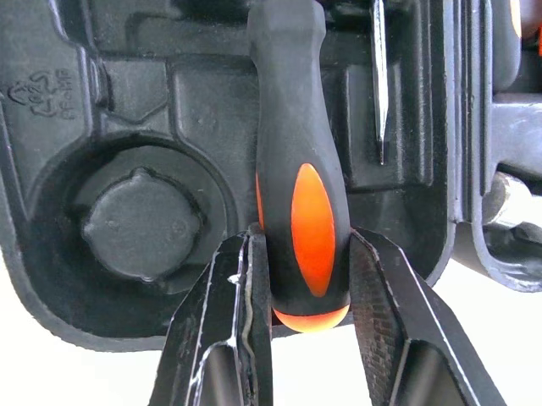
Is the spot at pixel (x=516, y=149) located more distant from the camera compared to the spot at pixel (x=306, y=175)?
a. No b. Yes
-> b
Is the spot at pixel (x=363, y=342) located more distant from the camera compared to the spot at pixel (x=501, y=140)?
a. Yes b. No
-> b
Is the spot at pixel (x=268, y=113) located more distant from the camera compared to the spot at pixel (x=178, y=27)?
a. Yes b. No
-> b
I want to know how far the spot at pixel (x=175, y=153) is from the camera.
a. 6.7 cm b. 17.9 cm c. 11.0 cm
-> c
What is the distance between the spot at pixel (x=501, y=140) and the spot at pixel (x=363, y=342), measured point to point?
a. 10.8 cm b. 5.4 cm
-> a
